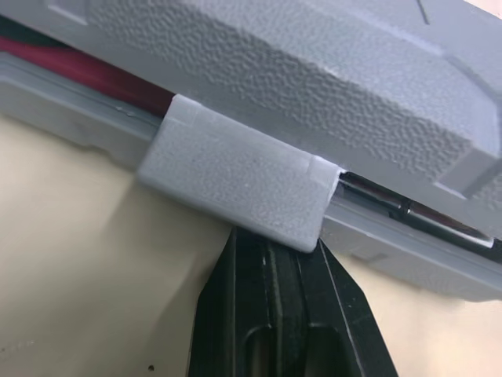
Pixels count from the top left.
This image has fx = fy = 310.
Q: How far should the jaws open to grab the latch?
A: 18 mm.
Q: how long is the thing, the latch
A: 36 mm.
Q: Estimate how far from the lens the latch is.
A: 60 mm.
